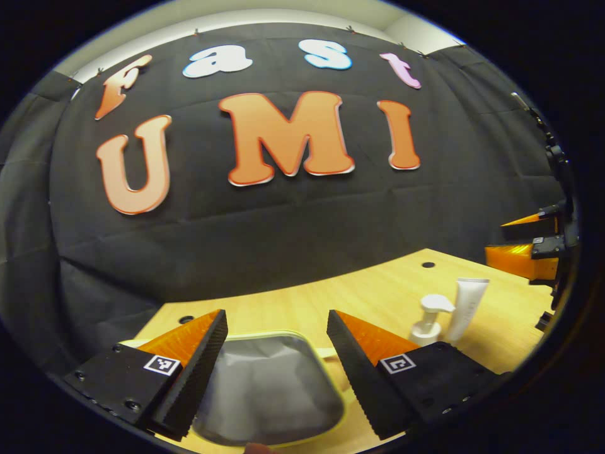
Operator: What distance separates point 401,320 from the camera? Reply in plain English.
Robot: It's about 0.395 metres away.
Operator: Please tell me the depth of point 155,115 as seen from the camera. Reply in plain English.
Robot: Its depth is about 0.417 metres.
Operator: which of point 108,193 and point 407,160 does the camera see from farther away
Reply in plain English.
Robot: I'd go with point 407,160.
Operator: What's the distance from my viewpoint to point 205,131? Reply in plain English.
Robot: I'd say 0.484 metres.
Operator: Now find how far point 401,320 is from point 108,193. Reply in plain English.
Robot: Roughly 0.961 metres in a straight line.
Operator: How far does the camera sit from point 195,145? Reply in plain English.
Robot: It's about 0.487 metres away.
